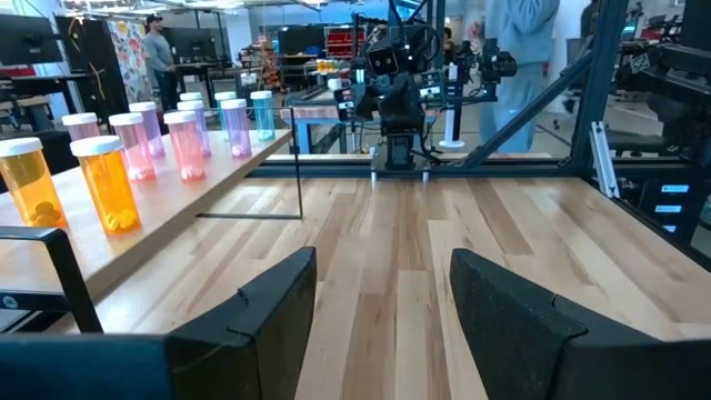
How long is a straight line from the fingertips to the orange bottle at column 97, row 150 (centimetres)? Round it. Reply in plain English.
The distance from the fingertips to the orange bottle at column 97, row 150 is 21cm.
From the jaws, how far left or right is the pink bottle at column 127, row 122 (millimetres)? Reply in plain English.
Laterally, the pink bottle at column 127, row 122 lies away from the gripper tips by 225mm left.
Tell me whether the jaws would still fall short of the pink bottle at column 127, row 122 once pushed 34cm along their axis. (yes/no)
no
